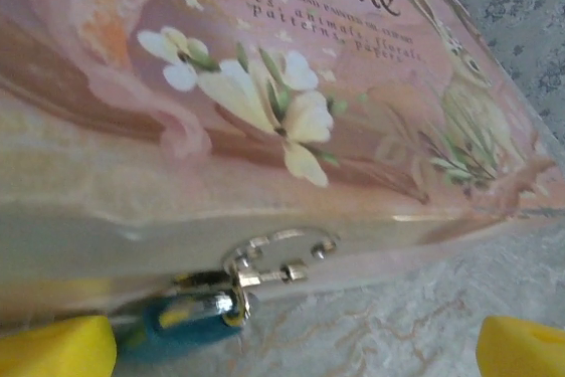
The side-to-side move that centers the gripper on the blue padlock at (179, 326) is 2.6 centimeters to the left.
